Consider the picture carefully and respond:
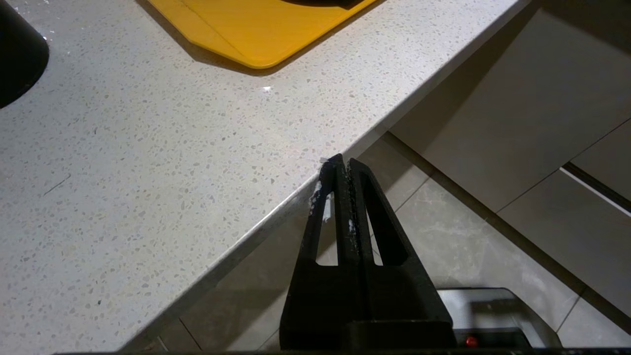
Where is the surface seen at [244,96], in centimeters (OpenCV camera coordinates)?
(-7.1, -8.1, 31.7)

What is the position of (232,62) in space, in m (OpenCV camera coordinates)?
(-0.087, -0.123, 0.337)

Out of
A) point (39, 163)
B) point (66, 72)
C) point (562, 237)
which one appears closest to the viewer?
point (39, 163)

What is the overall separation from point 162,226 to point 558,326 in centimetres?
120.9

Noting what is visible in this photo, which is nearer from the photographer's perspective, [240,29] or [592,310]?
[240,29]

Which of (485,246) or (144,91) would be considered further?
(485,246)

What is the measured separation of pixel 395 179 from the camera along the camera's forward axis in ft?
4.015

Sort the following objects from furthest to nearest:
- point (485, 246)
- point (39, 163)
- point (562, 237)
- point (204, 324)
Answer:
point (485, 246)
point (204, 324)
point (562, 237)
point (39, 163)

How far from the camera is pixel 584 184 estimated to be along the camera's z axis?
0.738 metres

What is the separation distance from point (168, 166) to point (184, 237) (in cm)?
6.8

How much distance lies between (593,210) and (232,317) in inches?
40.33

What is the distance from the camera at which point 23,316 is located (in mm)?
230

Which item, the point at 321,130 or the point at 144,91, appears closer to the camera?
the point at 321,130

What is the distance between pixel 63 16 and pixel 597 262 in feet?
4.032

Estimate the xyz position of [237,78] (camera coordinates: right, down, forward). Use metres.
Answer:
(-0.079, -0.103, 0.327)

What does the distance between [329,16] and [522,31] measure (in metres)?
0.475

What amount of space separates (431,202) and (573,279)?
50.6 cm

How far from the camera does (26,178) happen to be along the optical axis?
0.919ft

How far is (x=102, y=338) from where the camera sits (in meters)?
0.223

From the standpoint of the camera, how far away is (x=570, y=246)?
35.45 inches

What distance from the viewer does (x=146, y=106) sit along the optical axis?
313 mm

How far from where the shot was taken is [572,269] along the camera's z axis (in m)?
0.957

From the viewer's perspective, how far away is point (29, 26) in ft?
1.108
